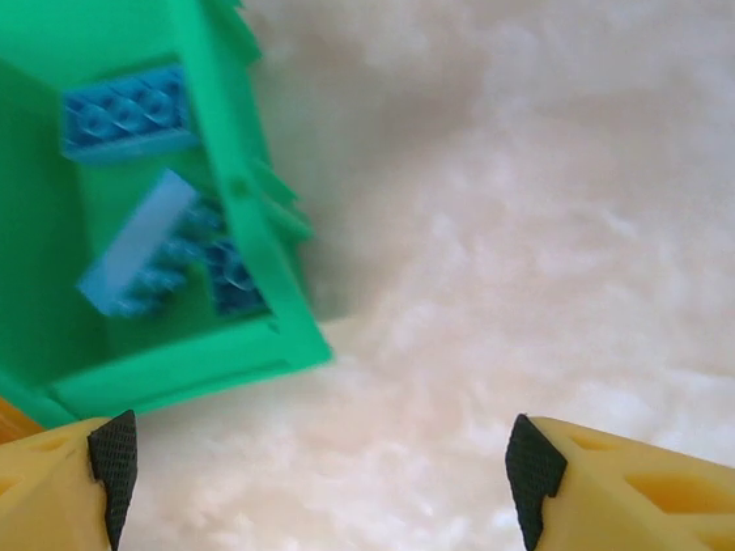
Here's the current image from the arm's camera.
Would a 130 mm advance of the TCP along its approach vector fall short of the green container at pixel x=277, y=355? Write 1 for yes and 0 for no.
0
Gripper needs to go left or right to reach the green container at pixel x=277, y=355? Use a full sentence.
To line up with the green container at pixel x=277, y=355, the gripper must shift left.
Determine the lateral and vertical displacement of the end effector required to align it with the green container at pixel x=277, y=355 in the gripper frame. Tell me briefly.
The gripper should go 14 mm left and 42 mm down.
